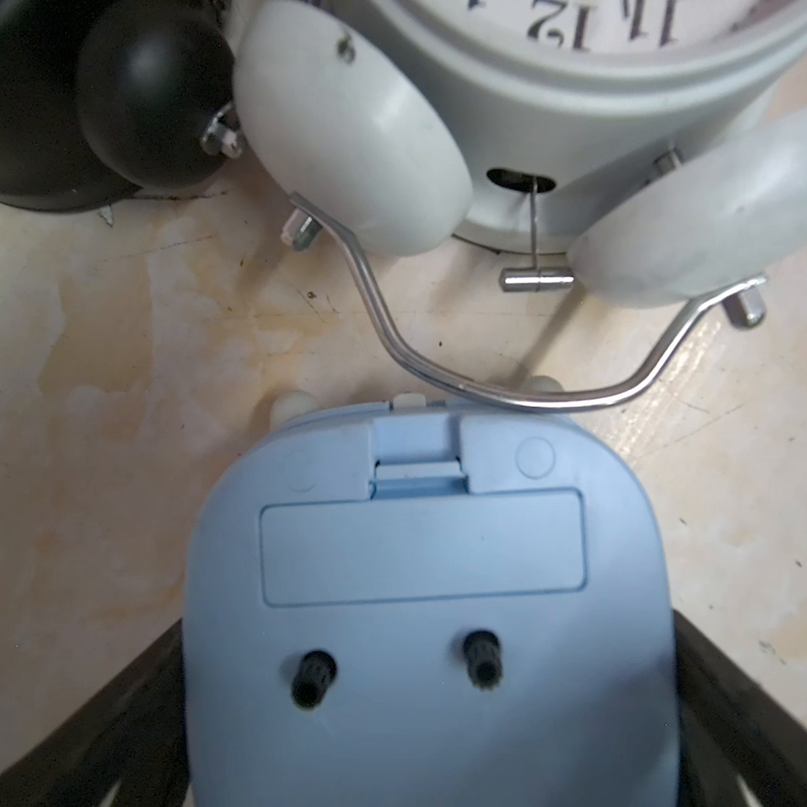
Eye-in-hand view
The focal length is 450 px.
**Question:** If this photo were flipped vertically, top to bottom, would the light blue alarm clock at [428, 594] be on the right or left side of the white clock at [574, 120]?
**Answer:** left

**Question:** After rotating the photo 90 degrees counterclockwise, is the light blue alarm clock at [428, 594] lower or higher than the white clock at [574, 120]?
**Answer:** lower

